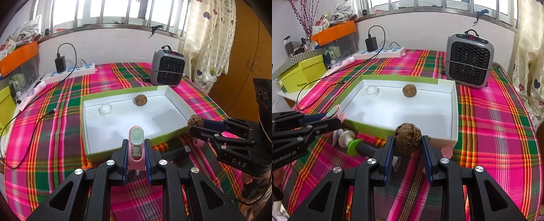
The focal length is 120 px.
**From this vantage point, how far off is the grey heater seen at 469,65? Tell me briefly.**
Approximately 226 mm.

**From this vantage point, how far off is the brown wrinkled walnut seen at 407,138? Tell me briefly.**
Approximately 107 mm.

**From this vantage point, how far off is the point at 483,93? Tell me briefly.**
Approximately 254 mm.

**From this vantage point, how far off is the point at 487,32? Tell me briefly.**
Approximately 369 mm.

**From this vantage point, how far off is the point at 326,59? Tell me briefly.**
Approximately 517 mm.

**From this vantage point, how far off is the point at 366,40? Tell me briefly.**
Approximately 432 mm.

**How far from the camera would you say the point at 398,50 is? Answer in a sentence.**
The camera is 439 mm from the point at 398,50.

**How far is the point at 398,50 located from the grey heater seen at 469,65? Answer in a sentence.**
My estimate is 318 mm.

